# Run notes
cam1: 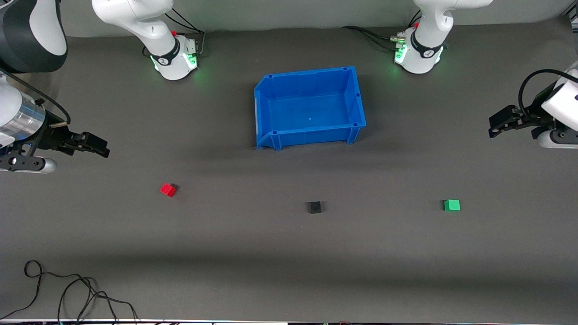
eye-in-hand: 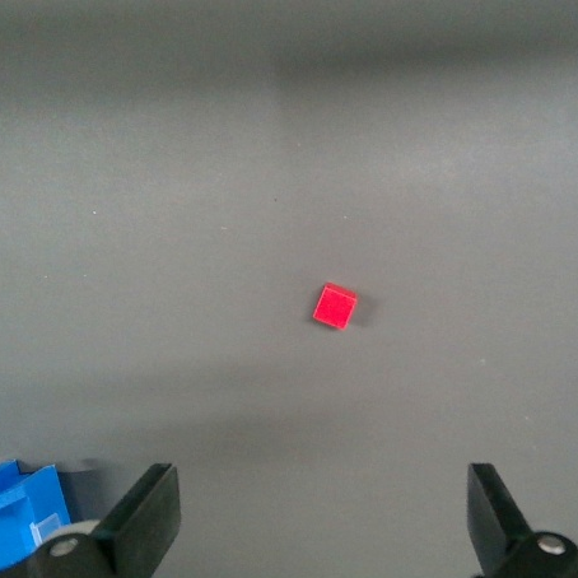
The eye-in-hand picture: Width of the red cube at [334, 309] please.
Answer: A gripper closing on the red cube at [334, 309] needs an opening of about 0.040 m.
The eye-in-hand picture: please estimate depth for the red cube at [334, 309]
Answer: The distance from the camera to the red cube at [334, 309] is 0.512 m.
